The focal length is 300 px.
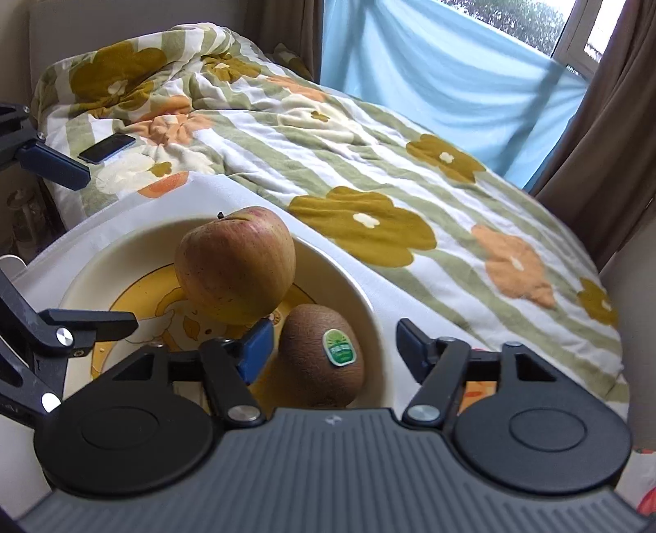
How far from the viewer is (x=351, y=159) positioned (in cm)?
80.0

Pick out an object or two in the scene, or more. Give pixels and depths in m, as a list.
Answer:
- apple (235, 265): 0.142 m
- kiwi (320, 352): 0.148 m
- bowl (356, 291): 0.192 m

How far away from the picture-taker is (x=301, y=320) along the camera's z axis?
160mm

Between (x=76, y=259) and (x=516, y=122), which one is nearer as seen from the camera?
(x=76, y=259)

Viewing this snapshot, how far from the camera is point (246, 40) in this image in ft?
3.647

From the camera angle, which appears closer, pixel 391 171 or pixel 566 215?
pixel 391 171

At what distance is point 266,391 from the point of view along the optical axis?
0.487 ft

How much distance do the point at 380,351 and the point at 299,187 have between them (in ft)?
1.696

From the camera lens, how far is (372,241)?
1.837ft

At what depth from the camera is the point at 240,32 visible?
121.4 centimetres

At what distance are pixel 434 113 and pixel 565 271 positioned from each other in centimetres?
91.6

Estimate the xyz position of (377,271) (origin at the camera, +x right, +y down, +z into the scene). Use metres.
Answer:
(0.074, 0.031, 0.494)

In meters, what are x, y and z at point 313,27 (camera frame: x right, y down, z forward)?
(-0.087, -1.091, 1.195)

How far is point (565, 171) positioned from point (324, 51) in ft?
4.177

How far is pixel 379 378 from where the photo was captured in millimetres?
159

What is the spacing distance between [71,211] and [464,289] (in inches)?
30.83

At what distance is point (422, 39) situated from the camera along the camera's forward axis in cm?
109.4

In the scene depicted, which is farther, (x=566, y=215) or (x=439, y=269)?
(x=566, y=215)
